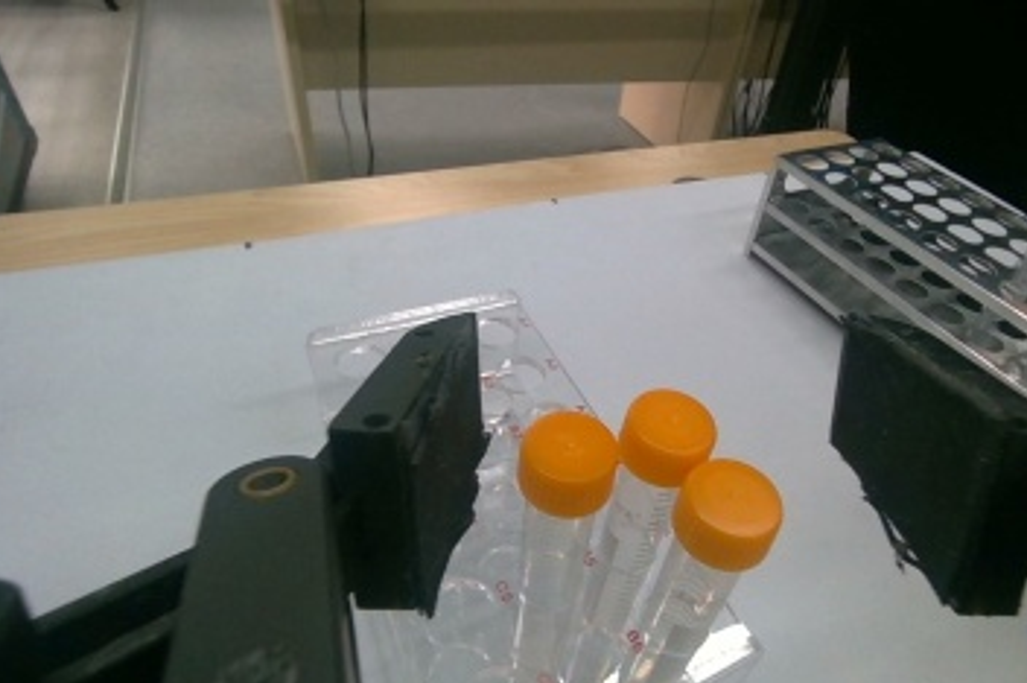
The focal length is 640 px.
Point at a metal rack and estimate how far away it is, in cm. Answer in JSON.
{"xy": [867, 211], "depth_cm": 34.4}
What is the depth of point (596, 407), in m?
0.308
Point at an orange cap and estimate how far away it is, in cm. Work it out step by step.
Position in the image: (730, 509)
Endpoints: (680, 491), (774, 538)
Size in the image = sqrt((774 - 680)**2 + (538 - 491)**2) = 105 px
Real size ~ 2.0 cm
Distance = focal length * real size / size in the image = 640 * 2.0 / 105 = 12.2 cm
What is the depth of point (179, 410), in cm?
27.3
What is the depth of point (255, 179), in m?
1.715
